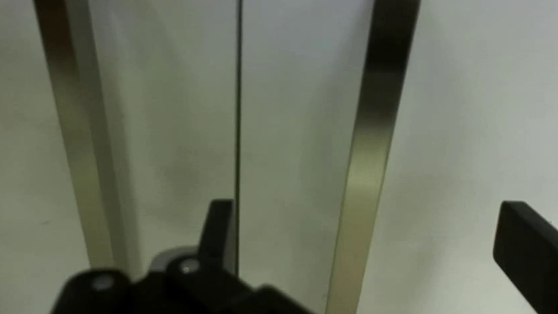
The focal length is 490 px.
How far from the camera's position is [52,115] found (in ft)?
0.720

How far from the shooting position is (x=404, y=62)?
14.2 cm

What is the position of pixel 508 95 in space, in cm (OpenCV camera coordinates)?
(7.9, -2.1, 17.0)

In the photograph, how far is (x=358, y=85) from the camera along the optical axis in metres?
0.177

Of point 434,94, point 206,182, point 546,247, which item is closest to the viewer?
point 546,247

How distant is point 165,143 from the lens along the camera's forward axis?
0.211 m

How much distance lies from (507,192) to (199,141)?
0.125m

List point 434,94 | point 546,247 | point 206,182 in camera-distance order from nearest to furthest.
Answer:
1. point 546,247
2. point 434,94
3. point 206,182

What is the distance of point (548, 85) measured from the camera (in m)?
0.165

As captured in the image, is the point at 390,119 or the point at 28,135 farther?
the point at 28,135

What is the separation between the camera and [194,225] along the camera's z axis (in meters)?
0.237

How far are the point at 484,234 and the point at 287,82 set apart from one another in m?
0.104

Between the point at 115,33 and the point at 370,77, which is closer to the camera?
the point at 370,77

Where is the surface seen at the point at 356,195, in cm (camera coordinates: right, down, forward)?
(2.7, 1.3, 17.0)

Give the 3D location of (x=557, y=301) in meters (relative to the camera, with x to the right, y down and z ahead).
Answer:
(0.073, 0.038, 0.129)

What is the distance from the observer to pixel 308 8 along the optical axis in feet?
0.546

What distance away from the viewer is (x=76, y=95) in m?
0.166

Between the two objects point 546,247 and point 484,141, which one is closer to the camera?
point 546,247

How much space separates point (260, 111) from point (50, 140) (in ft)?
0.351

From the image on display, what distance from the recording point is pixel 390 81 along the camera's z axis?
0.146 m

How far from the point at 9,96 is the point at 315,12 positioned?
14.5 centimetres

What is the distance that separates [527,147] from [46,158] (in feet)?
0.691

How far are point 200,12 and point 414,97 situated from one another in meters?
0.083
